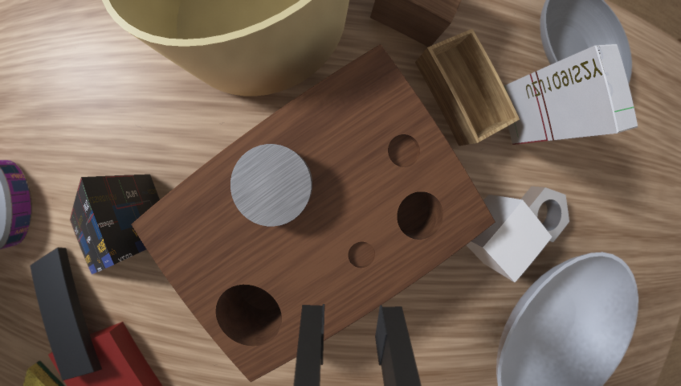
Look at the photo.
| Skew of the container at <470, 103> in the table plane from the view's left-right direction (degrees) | 62 deg |
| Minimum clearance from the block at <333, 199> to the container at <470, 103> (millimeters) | 29 mm |
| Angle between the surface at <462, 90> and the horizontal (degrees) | 0 deg |
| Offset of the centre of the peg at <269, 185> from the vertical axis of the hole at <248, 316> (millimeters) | 75 mm |
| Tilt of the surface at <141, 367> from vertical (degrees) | 0 deg |
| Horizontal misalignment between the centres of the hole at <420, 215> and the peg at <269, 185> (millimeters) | 78 mm |
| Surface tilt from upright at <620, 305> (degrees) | 29 deg |
